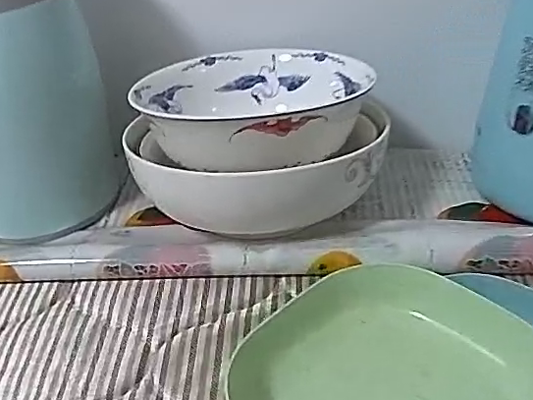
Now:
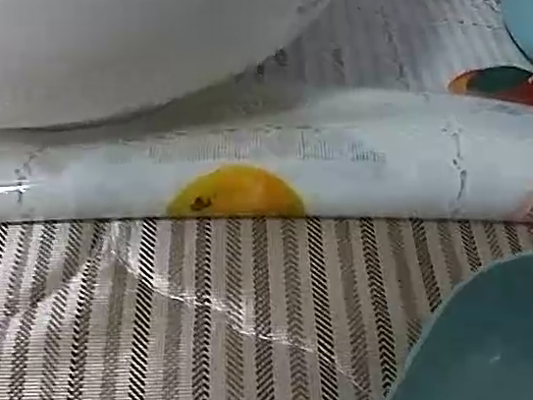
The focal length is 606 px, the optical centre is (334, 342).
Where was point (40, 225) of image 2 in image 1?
[249, 277]
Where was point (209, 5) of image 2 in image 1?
[324, 187]
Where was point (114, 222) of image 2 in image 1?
[282, 277]
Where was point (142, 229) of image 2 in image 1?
[295, 280]
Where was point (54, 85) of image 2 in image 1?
[263, 216]
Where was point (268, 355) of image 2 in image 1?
hidden
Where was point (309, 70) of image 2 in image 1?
[366, 213]
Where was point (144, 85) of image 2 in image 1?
[298, 218]
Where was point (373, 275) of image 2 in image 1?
hidden
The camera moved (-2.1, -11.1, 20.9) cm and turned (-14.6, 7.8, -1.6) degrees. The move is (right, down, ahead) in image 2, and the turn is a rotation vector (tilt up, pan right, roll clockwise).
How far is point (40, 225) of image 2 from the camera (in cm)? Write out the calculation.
Match in image 1: (249, 277)
Lens distortion: too large to triangulate
Estimated depth ≈ 16.2 cm
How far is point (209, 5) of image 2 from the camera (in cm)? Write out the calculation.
Match in image 1: (324, 187)
Lens distortion: too large to triangulate
Estimated depth ≈ 12.4 cm
